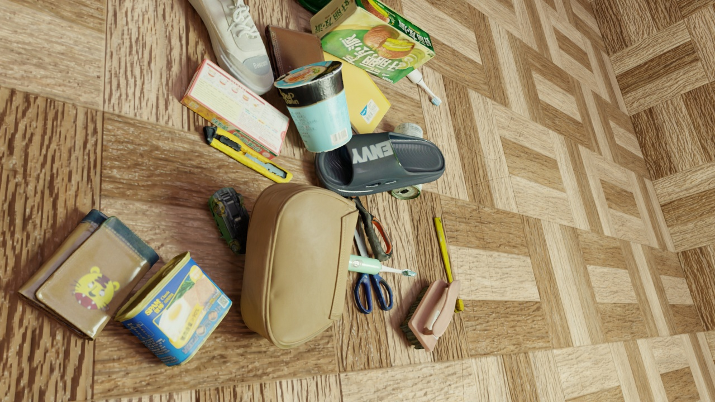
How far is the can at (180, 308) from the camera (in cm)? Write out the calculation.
Opposite edges: (144, 345), (210, 278)
Actual span across the line of sight ≈ 10.6 cm
Span in pixels = sqrt((210 - 144)^2 + (345 - 278)^2) = 94 px
Focal length ≈ 510 px
Depth = focal length * actual span / span in pixels = 510 * 10.6 / 94 = 57.5 cm
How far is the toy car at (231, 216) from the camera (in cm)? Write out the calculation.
Opposite edges: (217, 190), (244, 253)
Actual span across the line of sight ≈ 9.0 cm
Span in pixels = sqrt((244 - 217)^2 + (253 - 190)^2) = 69 px
Depth = focal length * actual span / span in pixels = 510 * 9.0 / 69 = 66.5 cm
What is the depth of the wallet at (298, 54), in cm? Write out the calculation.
Opposite edges: (268, 25), (284, 74)
Actual span across the line of sight ≈ 8.7 cm
Span in pixels = sqrt((284 - 268)^2 + (74 - 25)^2) = 52 px
Depth = focal length * actual span / span in pixels = 510 * 8.7 / 52 = 85.3 cm
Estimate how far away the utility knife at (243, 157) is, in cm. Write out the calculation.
Opposite edges: (203, 130), (290, 180)
Actual span across the line of sight ≈ 14.6 cm
Span in pixels = sqrt((290 - 203)^2 + (180 - 130)^2) = 100 px
Depth = focal length * actual span / span in pixels = 510 * 14.6 / 100 = 74.5 cm
